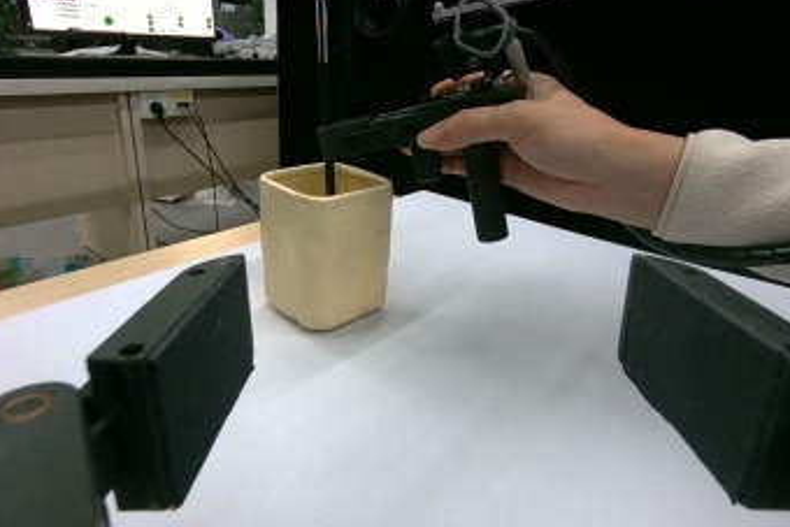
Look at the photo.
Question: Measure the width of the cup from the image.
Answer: 9.7 cm.

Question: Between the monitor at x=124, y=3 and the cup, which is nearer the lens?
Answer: The cup.

